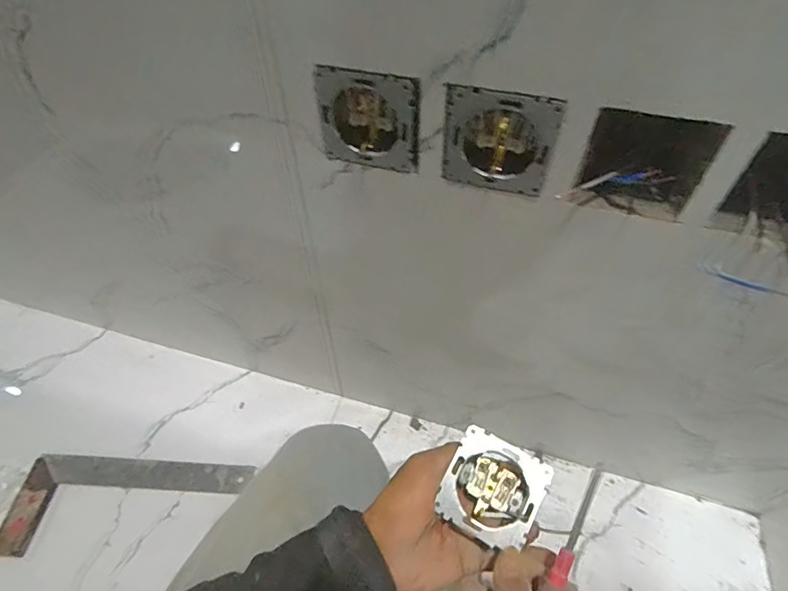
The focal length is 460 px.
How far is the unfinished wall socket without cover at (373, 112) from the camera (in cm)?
33.3
